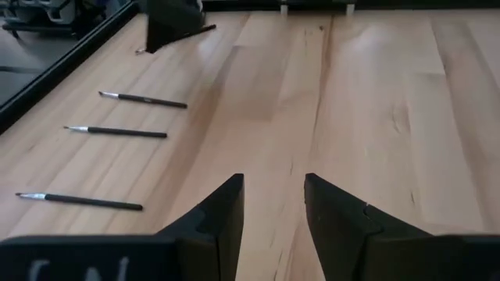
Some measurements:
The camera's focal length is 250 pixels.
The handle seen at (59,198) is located 244 millimetres from the end effector's fingertips.
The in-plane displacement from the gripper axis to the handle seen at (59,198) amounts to 200 millimetres to the left and 80 millimetres down.
